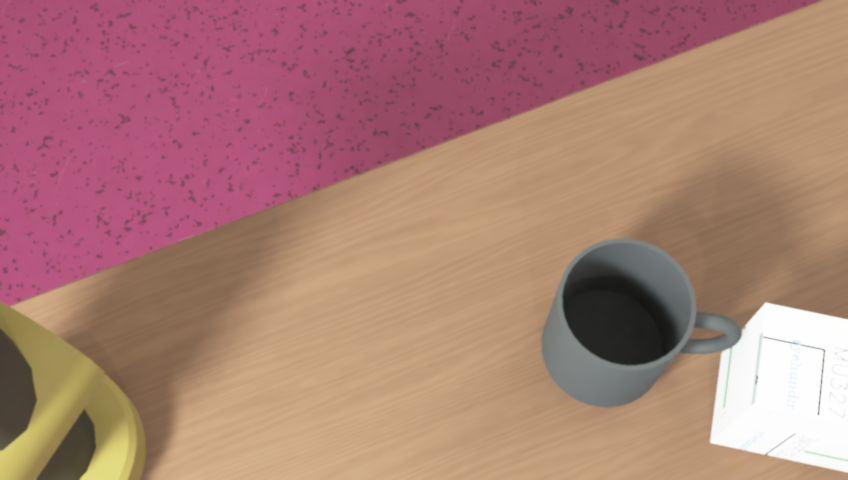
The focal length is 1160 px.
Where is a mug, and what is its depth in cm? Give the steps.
Pixel: (624, 322)
Edges: (588, 247), (659, 377)
Apparent size = √((659 - 588)² + (377 - 247)²) = 148 px
Real size ≈ 9.0 cm
Depth = focal length · real size / apparent size = 1160 · 9.0 / 148 = 70.5 cm
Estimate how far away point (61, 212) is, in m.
1.691
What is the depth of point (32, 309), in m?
0.781
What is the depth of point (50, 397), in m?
0.597
